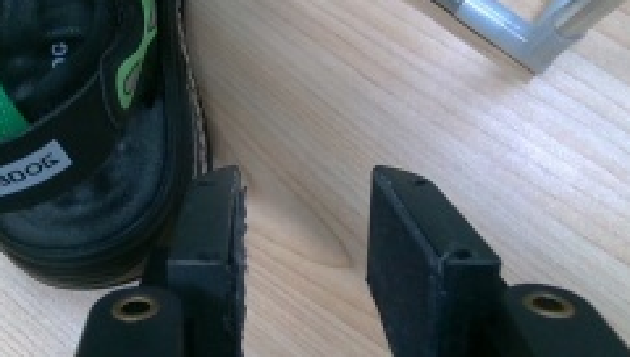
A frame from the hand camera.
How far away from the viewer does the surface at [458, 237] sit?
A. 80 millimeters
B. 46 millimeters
A.
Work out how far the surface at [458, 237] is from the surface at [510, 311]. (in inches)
0.5 inches.
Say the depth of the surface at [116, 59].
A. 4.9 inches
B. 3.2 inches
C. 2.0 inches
A.
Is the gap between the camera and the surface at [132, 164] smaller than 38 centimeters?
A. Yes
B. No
A.
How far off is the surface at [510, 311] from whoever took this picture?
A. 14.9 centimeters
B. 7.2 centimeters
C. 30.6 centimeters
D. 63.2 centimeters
B.
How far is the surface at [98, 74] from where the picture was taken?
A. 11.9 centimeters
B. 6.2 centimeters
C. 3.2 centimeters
A.
